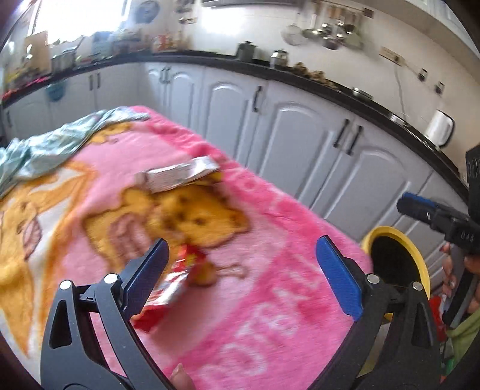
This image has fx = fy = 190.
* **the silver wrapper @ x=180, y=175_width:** 3.5 cm
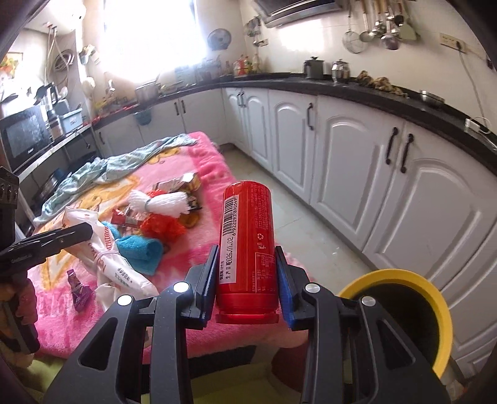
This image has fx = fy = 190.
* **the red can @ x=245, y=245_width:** 3.1 cm
